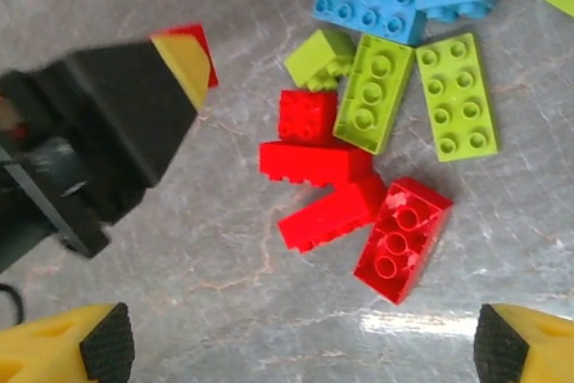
Suppose the green brick at pixel <456, 97> stays put and the blue brick at pixel <360, 0> is blown away from it. Would the blue brick at pixel <360, 0> drift to the right in the photo?
Answer:
no
Turning the photo upside down by spinning it 180 degrees, on which side would the green brick at pixel <456, 97> appear, left or right?
Answer:
left
